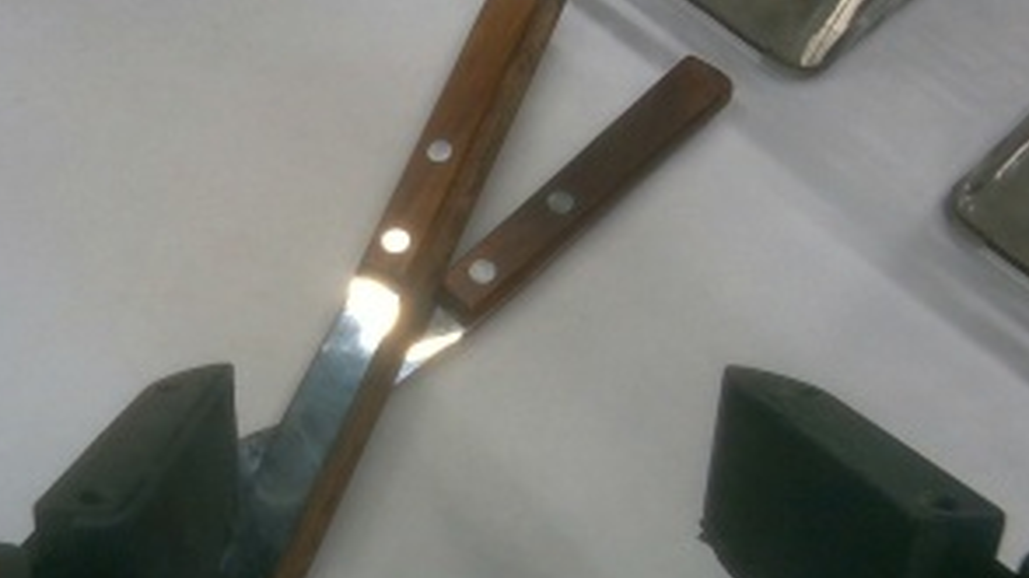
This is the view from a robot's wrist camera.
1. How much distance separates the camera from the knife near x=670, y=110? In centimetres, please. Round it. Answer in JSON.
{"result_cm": 19}
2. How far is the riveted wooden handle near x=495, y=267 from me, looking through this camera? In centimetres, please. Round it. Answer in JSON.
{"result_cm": 17}
